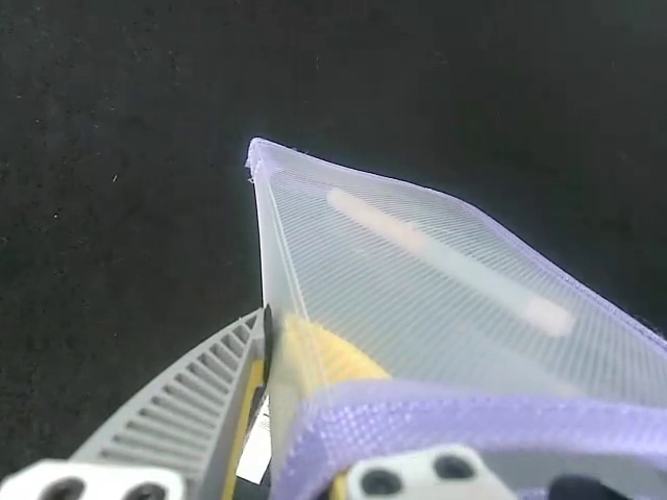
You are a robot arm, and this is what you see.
Question: Need to know the nearer one: the surface at (x=306, y=327) or the surface at (x=362, y=48).
Answer: surface at (x=306, y=327)

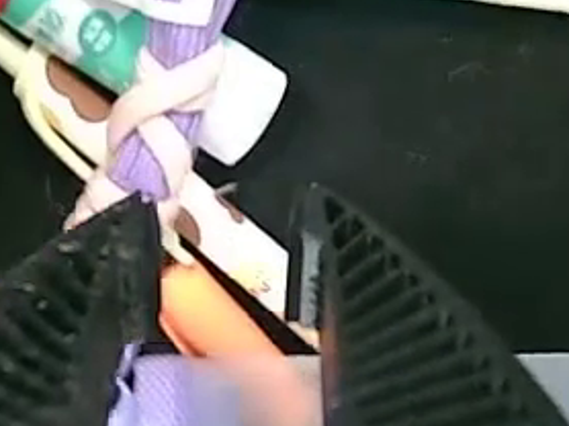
Question: Need to know the nearer one: the surface at (x=48, y=265) or the surface at (x=379, y=89).
Answer: surface at (x=48, y=265)

